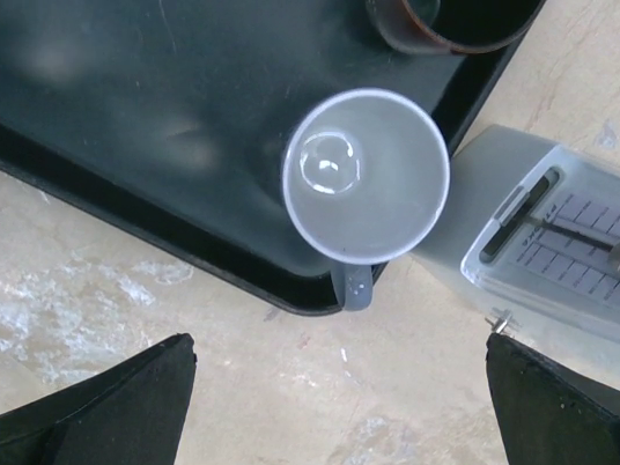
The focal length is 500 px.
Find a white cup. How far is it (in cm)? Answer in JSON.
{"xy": [366, 159], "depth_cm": 26.6}
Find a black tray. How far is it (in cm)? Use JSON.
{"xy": [131, 101], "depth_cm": 25.1}
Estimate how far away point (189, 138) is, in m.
0.262
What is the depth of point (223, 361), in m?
0.302
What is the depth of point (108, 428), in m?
0.094
